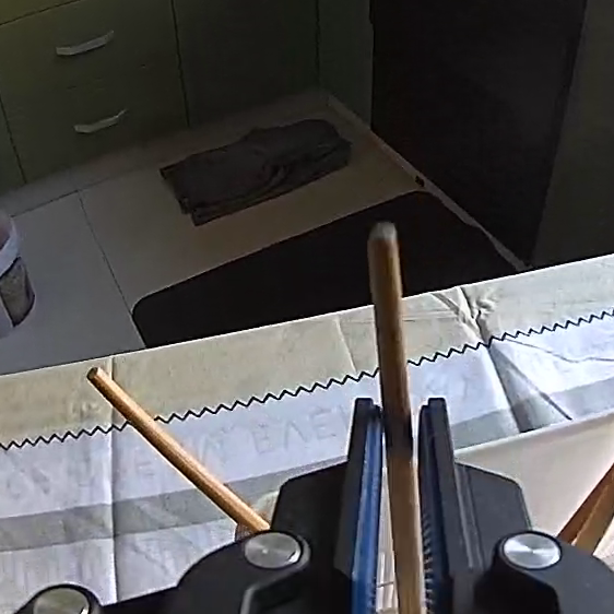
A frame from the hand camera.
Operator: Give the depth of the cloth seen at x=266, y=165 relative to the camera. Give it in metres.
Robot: 1.734 m
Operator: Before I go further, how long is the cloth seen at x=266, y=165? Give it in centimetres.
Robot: 47.9 cm
